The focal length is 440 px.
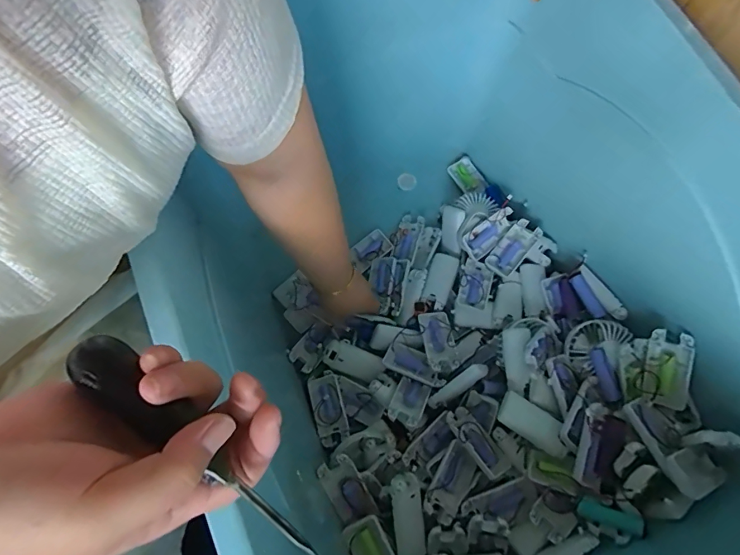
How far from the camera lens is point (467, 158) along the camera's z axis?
78.0 centimetres

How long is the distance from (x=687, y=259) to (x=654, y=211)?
0.062 meters

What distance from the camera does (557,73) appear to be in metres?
0.540

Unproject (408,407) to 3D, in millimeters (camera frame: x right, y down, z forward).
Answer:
(53, 177, 597)

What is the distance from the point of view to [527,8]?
1.770 ft

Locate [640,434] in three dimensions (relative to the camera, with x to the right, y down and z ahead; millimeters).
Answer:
(302, 175, 488)

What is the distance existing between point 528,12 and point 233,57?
450mm

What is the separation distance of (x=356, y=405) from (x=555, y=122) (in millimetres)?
475

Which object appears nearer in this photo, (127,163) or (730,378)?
(127,163)

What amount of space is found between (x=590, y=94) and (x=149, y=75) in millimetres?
478

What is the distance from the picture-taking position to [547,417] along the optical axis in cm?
53.4

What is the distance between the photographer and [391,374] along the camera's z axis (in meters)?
0.637

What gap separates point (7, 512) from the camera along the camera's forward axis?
156 mm

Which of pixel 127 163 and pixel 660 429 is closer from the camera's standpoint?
pixel 127 163

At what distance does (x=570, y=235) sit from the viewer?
637mm

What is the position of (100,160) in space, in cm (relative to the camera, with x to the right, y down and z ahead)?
(-13.7, -5.9, 22.2)

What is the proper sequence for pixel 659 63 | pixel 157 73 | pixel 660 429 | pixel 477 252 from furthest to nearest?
pixel 477 252 > pixel 660 429 > pixel 659 63 > pixel 157 73

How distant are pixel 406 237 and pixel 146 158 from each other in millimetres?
529

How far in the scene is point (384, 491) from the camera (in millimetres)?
536

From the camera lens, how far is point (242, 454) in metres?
0.212

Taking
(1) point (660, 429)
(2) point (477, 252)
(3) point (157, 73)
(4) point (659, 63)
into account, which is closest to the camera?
(3) point (157, 73)

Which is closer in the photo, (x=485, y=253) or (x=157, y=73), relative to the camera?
(x=157, y=73)

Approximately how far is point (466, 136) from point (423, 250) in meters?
0.210
